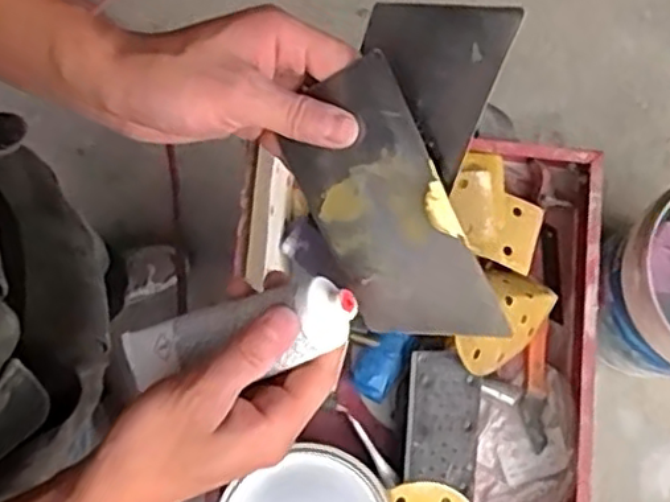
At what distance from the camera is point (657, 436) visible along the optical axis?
1.453 m

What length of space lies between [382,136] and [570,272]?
0.492 meters

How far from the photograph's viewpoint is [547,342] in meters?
0.802

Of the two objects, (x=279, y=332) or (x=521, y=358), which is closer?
(x=279, y=332)

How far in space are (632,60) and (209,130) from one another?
56.78 inches

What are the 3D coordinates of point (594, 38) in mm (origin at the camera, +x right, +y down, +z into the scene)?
(512, -419, 1601)

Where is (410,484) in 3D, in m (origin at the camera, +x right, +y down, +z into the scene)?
(0.066, 0.206, 0.713)

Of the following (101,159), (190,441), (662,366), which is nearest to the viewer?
(190,441)

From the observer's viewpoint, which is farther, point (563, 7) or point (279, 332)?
point (563, 7)

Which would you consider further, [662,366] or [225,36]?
[662,366]

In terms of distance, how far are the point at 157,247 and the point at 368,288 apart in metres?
1.027

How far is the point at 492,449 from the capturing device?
0.774 metres

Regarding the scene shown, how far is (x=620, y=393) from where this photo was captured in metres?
1.500

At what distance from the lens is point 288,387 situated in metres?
0.382

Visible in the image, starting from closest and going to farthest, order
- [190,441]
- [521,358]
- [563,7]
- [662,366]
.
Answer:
[190,441] < [521,358] < [662,366] < [563,7]

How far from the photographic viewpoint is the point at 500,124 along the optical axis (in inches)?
31.41

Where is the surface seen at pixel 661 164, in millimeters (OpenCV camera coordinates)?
(650, -173, 1617)

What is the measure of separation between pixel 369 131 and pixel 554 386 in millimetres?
482

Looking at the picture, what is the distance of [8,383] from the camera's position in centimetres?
39.8

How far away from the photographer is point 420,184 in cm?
37.1

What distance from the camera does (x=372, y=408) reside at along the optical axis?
77.0 centimetres

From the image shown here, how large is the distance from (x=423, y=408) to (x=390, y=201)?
1.241 ft

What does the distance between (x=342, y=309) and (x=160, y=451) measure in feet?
0.338
